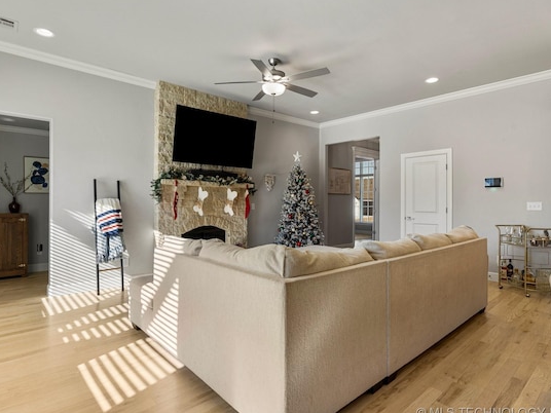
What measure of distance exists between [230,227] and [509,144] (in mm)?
4638

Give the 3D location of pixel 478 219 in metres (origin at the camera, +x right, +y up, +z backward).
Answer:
(3.26, -0.21, -5.00)

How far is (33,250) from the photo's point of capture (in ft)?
18.2

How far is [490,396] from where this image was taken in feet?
6.59

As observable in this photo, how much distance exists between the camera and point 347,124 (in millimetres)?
6825

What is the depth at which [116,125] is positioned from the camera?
4557mm

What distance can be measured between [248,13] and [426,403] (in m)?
3.49

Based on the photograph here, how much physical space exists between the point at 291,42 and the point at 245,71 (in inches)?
40.4

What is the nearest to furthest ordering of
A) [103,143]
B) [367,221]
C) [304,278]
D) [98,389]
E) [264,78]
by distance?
[304,278] < [98,389] < [264,78] < [103,143] < [367,221]

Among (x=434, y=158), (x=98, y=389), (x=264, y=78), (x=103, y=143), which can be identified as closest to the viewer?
(x=98, y=389)

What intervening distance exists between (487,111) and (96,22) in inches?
214

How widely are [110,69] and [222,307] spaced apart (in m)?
4.13

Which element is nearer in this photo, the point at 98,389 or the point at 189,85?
the point at 98,389

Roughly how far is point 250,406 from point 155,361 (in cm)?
115

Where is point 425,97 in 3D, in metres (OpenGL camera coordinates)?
(2.59, 1.90, -5.40)

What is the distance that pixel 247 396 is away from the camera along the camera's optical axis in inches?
66.1

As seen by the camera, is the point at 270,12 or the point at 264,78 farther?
the point at 264,78

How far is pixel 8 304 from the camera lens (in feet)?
12.4

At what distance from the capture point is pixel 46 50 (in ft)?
12.7

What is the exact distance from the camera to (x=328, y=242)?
7.38 meters

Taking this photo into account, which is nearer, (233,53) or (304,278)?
(304,278)

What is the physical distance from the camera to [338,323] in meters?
1.75

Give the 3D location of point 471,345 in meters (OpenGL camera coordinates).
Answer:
(1.70, -1.21, -2.71)
